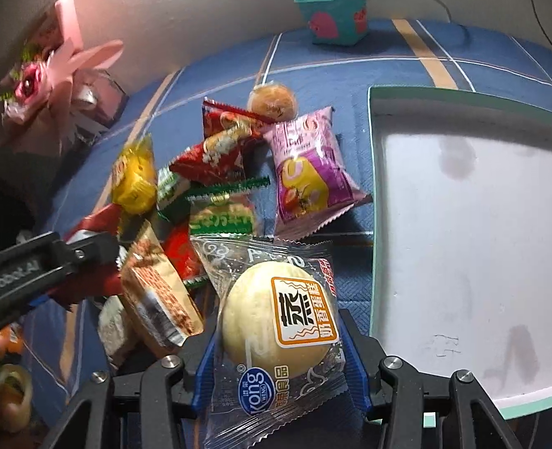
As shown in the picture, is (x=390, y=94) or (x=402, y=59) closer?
(x=390, y=94)

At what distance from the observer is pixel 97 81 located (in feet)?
1.202

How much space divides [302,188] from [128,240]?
200 millimetres

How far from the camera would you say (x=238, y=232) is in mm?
169

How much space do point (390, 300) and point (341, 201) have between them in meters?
0.066

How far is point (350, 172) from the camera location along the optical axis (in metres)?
0.184

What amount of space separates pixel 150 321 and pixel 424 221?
188 mm

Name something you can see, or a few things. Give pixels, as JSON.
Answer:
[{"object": "clear-wrapped pale bun", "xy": [269, 327]}]

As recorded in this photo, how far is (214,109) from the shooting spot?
206 millimetres

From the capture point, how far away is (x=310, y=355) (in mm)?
100

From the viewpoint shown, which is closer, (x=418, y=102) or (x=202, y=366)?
(x=202, y=366)

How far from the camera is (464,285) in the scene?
0.122m

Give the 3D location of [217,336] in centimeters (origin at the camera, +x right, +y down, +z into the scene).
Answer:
(-2.4, 4.4, 9.3)

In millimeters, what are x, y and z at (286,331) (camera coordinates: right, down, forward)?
(4, 44, 98)

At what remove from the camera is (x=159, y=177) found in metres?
0.228

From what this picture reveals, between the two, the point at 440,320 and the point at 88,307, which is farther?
the point at 88,307

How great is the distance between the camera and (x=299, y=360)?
0.097 metres

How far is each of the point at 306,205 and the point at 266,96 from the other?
0.121 metres
